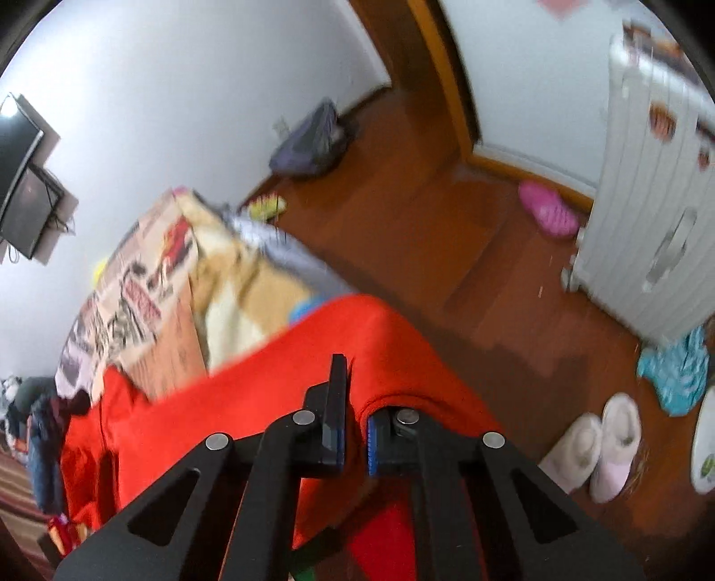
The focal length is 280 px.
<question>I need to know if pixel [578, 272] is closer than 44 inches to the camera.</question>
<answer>Yes</answer>
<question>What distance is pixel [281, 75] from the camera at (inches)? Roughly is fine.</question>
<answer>~44 inches</answer>
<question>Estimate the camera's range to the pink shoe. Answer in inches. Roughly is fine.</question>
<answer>~25 inches</answer>
